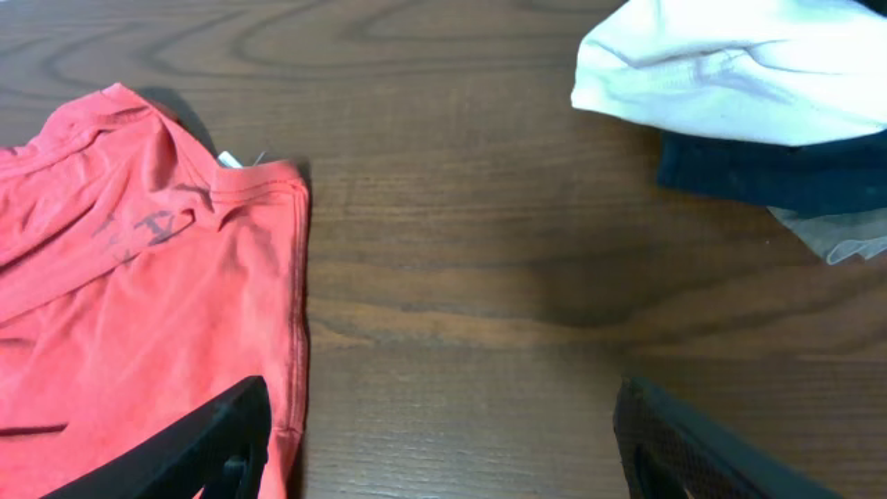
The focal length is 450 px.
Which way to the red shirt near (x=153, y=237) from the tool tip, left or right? left
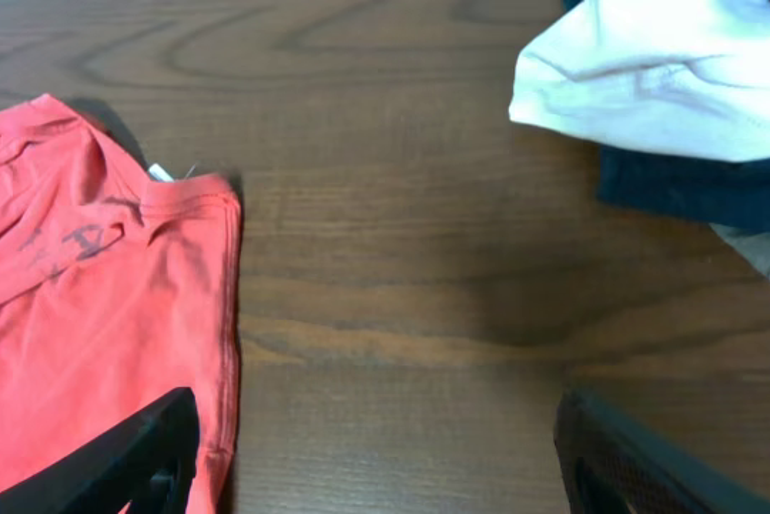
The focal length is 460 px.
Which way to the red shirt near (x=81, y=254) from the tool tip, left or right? left
